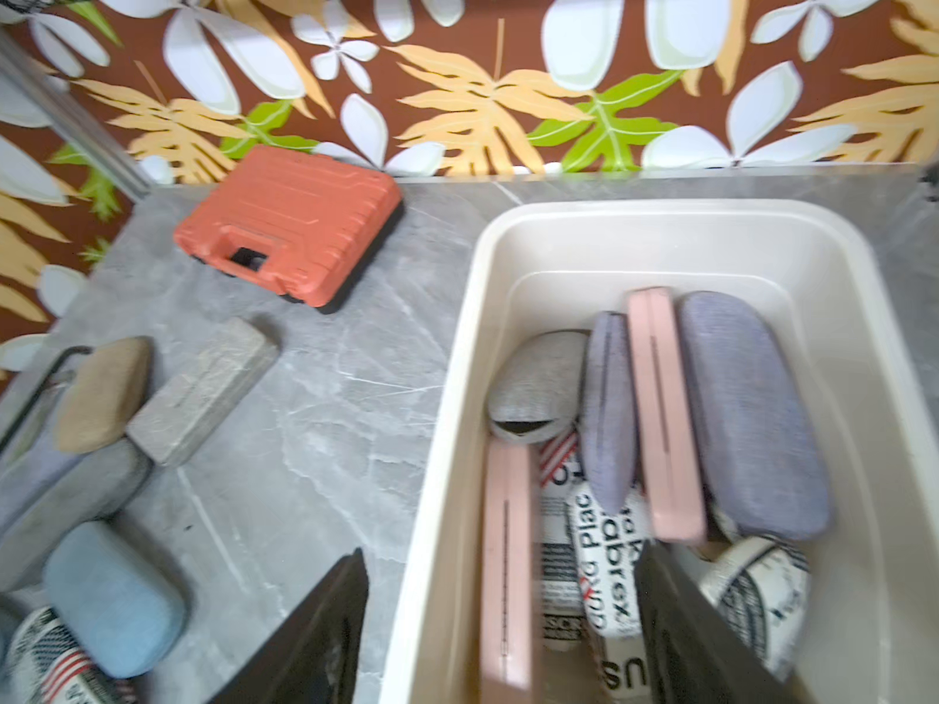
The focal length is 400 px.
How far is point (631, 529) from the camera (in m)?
0.27
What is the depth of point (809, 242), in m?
0.24
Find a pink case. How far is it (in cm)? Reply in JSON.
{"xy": [669, 463], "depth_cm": 23.9}
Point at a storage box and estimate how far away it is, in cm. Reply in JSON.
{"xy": [904, 639], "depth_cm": 16.4}
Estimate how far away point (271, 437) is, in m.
0.43
